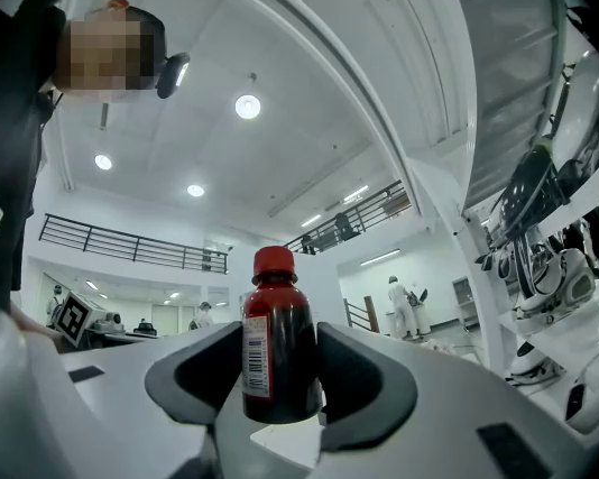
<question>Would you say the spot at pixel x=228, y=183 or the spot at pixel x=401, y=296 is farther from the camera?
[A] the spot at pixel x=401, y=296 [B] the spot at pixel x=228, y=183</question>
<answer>B</answer>
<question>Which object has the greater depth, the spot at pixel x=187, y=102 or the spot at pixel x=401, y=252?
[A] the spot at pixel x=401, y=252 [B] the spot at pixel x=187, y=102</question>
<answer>A</answer>
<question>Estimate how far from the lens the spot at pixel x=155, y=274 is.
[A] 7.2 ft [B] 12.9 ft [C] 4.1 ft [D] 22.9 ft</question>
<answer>B</answer>
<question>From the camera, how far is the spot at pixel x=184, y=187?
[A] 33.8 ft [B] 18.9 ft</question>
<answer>B</answer>
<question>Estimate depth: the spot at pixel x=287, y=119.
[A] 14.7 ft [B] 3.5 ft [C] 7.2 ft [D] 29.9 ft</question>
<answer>A</answer>
